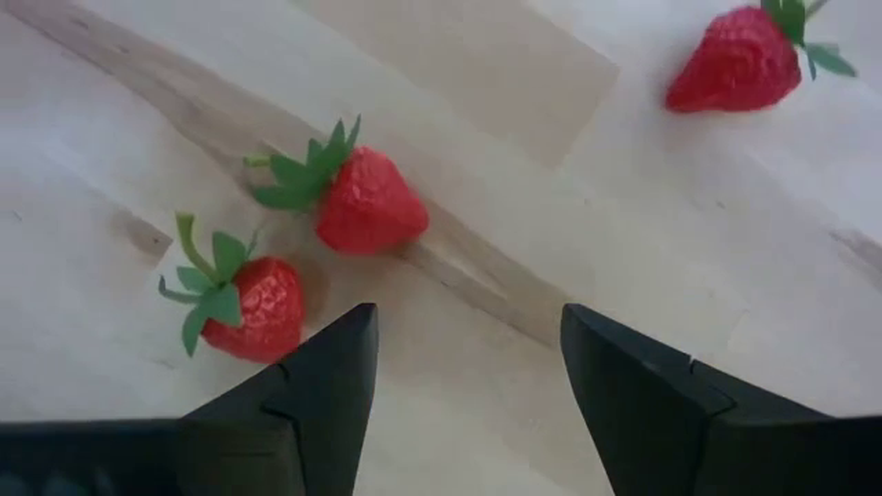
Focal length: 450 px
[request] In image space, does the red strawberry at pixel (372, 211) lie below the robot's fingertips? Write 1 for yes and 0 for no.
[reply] 0.
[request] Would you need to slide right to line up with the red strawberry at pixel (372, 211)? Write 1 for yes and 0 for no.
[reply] 0
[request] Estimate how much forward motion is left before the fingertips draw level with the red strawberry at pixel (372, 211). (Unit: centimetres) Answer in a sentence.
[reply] The gripper's remaining advance to be level with the red strawberry at pixel (372, 211) is 2.5 centimetres.
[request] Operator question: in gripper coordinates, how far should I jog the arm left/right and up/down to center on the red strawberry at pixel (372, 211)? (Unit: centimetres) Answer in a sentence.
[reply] To center the red strawberry at pixel (372, 211) on the tool axis, the gripper moves 2.9 centimetres to the left and 2.0 centimetres up.
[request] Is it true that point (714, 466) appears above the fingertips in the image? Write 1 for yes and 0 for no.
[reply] 0.
